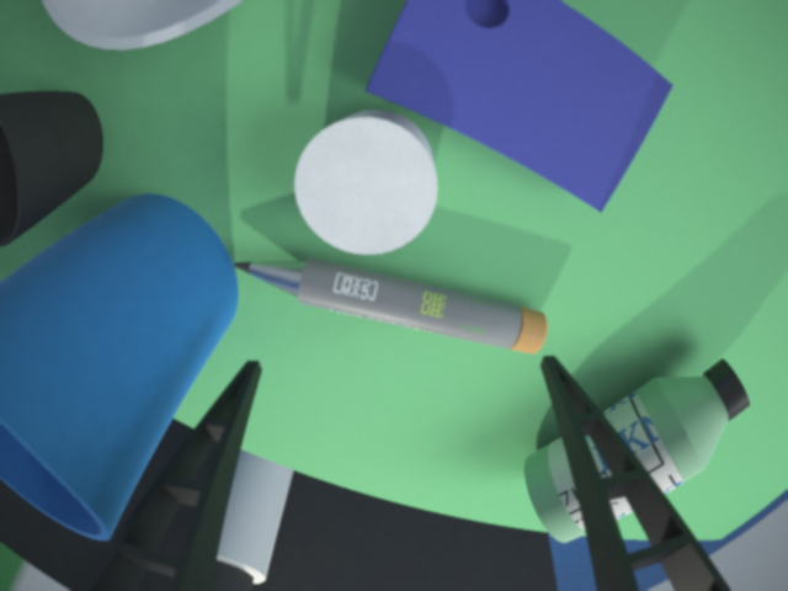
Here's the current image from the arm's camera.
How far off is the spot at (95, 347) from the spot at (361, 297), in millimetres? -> 88
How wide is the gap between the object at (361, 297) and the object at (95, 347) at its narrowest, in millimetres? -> 6
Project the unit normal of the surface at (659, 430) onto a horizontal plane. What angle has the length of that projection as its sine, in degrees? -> 67
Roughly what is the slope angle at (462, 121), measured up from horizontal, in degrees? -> 0
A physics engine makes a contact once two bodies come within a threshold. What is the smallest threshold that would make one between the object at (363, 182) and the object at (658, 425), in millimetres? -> 135
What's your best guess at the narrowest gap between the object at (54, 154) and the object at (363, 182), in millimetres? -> 95
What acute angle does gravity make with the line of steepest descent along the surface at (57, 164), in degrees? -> 6
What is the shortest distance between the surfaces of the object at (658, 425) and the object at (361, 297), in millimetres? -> 61
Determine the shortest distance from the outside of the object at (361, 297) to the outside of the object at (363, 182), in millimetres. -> 18
